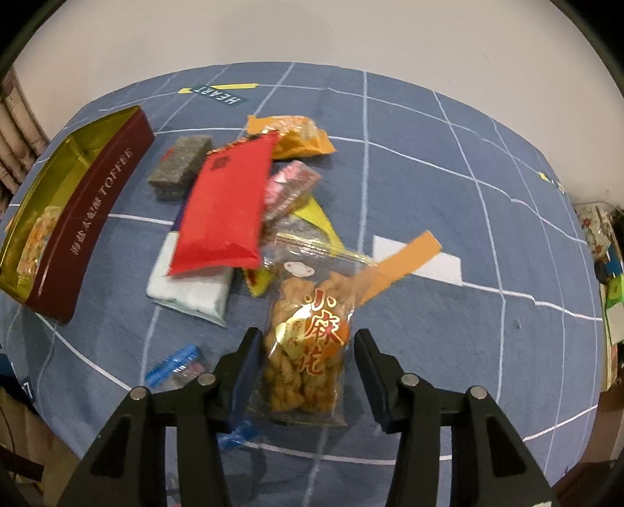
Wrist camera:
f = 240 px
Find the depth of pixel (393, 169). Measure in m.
0.194
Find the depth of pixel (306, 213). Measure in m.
0.144
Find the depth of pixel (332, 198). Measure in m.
0.175
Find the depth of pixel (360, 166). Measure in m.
0.192
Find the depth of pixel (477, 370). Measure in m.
0.125
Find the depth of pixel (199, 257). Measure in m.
0.115
